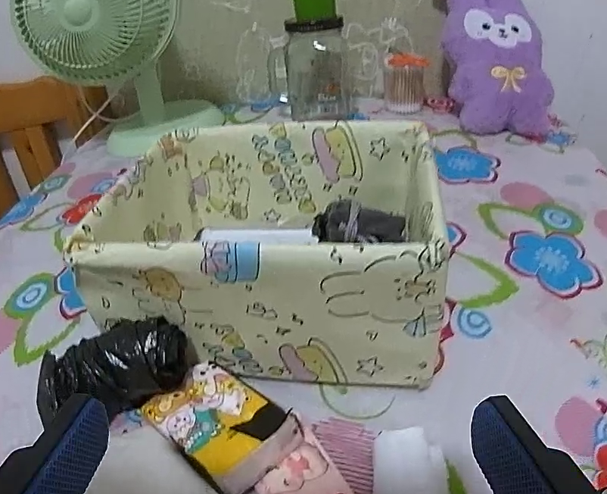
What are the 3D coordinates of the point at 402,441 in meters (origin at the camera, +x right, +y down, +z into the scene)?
(0.048, 0.093, 0.207)

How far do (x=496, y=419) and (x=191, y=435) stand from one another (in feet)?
0.510

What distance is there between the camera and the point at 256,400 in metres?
0.221

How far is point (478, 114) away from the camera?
520mm

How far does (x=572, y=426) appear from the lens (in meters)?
0.212

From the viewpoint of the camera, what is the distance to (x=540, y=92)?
1.648 ft

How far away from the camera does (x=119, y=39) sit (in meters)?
0.458

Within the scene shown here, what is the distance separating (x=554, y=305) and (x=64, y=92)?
0.769 m

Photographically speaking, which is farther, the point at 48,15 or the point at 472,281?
the point at 48,15

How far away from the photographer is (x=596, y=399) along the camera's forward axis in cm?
22.3

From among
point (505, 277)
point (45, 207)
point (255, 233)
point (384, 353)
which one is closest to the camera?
point (384, 353)

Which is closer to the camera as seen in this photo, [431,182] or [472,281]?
[431,182]

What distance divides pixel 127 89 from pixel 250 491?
70.3cm

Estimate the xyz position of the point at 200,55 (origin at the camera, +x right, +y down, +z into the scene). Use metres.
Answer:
(-0.159, -0.302, 0.679)

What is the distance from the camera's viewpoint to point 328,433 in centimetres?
23.3

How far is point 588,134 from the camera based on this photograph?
648mm

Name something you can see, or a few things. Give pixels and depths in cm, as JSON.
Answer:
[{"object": "flowered counter", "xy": [558, 198], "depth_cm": 40.1}, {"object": "fabric bin", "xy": [263, 297], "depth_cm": 21.8}]
